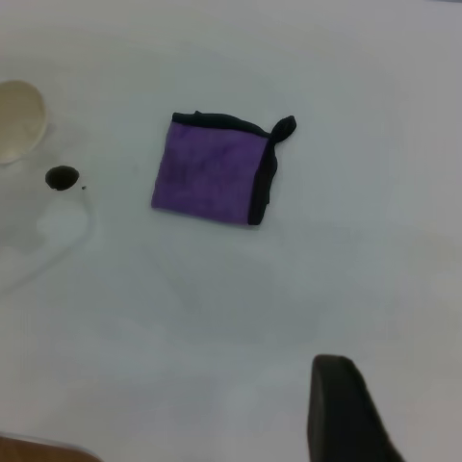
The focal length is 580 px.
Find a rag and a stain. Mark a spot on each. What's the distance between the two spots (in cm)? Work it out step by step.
Rag: pixel (215, 174), depth ≈ 58.0 cm
Stain: pixel (61, 178), depth ≈ 59.8 cm
Difference in the image plane ≈ 15.6 cm
Depth difference = 59.8 - 58.0 = 1.8 cm
Distance = √(difference in the image plane² + depth difference²) = √(15.6² + 1.8²) = 15.7 cm
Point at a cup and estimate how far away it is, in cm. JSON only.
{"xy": [2, 119], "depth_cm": 61.2}
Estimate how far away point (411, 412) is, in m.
0.459
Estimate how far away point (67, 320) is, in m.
0.515
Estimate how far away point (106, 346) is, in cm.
50.0
